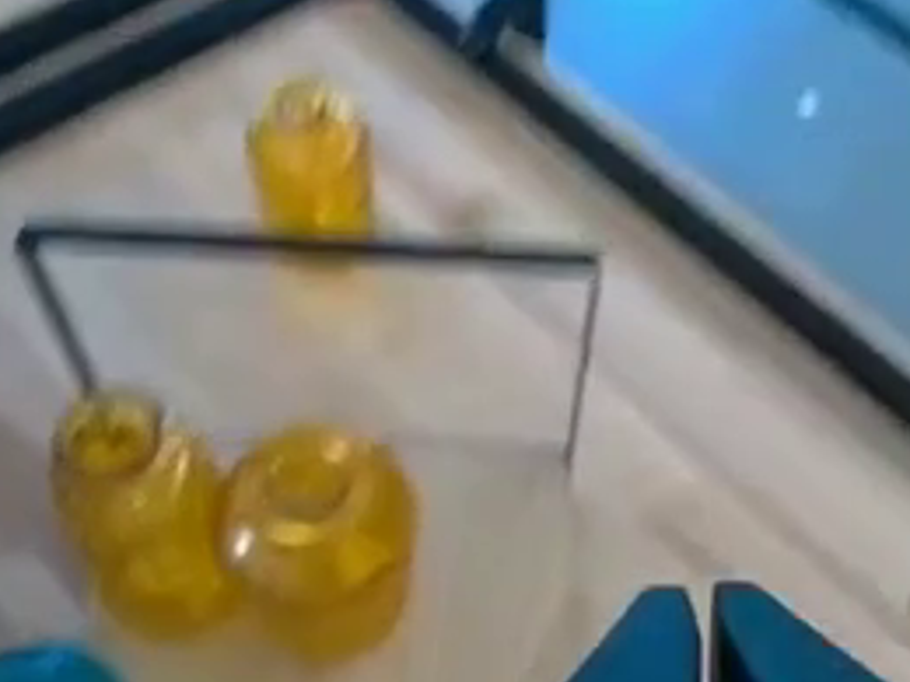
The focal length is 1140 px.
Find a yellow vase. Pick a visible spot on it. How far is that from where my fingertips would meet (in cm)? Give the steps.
Where the fingertips would meet: pixel (701, 630), depth ≈ 10.9 cm
Yellow vase: pixel (131, 459), depth ≈ 38.1 cm
Forward = object depth - fingertip depth = 38.1 - 10.9 = 27.2 cm
Right of the fingertips ≈ -16.5 cm
Down from the fingertips ≈ -1.1 cm
Straight-line distance = sqrt(forward^2 + right^2 + down^2) = sqrt(27.2^2 + (-16.5)^2 + (-1.1)^2) = 31.8 cm
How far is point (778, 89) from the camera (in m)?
1.989
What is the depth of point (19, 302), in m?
0.587
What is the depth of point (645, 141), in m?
0.670
